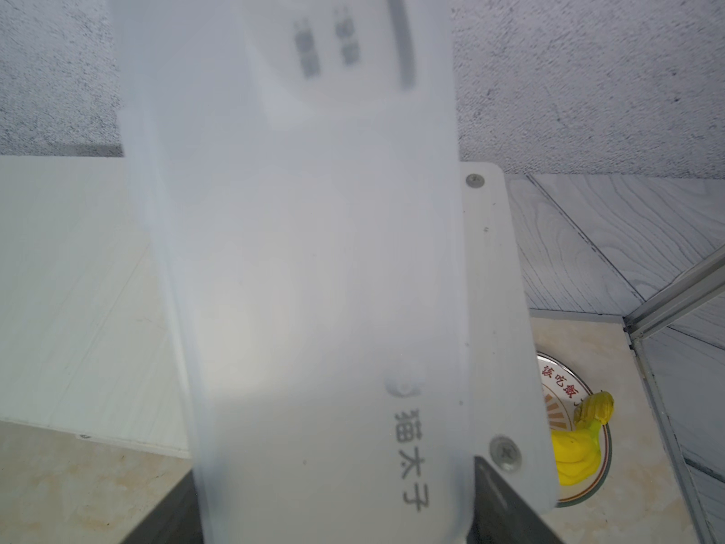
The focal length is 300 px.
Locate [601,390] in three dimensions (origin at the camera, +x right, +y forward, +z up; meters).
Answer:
(0.353, 0.472, -0.164)

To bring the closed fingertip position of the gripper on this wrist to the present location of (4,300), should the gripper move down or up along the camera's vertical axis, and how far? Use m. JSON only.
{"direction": "up", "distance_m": 0.038}

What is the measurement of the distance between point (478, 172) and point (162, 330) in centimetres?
22.3

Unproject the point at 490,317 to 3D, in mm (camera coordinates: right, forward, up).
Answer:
(65, 162, -22)

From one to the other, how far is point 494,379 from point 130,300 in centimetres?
20.4

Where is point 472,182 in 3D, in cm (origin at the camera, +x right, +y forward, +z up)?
(7.4, 21.7, 5.6)

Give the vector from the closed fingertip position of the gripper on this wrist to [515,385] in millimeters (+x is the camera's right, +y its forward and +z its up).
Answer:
(77, 52, 6)

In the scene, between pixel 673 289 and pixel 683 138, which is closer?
pixel 683 138

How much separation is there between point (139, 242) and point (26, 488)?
0.52 meters

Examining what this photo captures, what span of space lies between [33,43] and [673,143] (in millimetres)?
653

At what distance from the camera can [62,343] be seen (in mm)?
159

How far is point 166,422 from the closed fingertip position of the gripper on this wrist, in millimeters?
99

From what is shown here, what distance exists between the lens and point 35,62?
1.048 ft

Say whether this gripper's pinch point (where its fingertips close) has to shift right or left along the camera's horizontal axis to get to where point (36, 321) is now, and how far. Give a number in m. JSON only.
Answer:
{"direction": "left", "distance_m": 0.188}

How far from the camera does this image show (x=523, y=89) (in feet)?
0.98

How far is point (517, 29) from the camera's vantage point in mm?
266

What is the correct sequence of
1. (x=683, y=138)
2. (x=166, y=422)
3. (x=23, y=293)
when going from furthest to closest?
(x=683, y=138)
(x=23, y=293)
(x=166, y=422)

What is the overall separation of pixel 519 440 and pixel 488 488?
0.07 m

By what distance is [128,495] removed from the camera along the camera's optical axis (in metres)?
0.40

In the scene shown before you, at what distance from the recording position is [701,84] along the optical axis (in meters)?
0.28

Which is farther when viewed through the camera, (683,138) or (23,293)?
(683,138)

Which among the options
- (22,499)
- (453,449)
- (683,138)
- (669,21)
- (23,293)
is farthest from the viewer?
(22,499)

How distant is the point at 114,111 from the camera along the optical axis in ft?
1.19

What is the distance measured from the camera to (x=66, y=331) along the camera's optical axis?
0.534 ft

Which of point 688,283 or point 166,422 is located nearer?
point 166,422

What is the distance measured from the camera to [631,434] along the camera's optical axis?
0.44m

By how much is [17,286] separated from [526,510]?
0.936 ft
